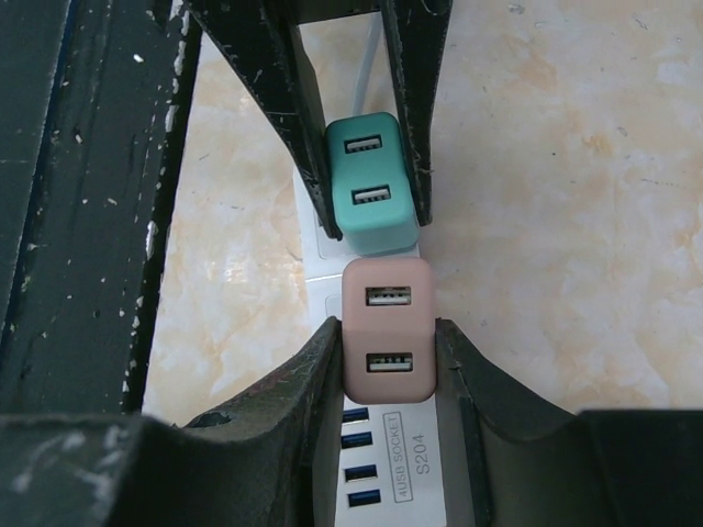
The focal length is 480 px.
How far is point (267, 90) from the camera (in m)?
0.13
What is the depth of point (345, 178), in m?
0.15
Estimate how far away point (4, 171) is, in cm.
23.4
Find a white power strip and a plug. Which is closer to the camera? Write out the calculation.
White power strip: pixel (389, 467), depth ≈ 19.6 cm
Plug: pixel (389, 361), depth ≈ 12.8 cm
Comparison: 12.8 < 19.6
Closer to the camera: plug
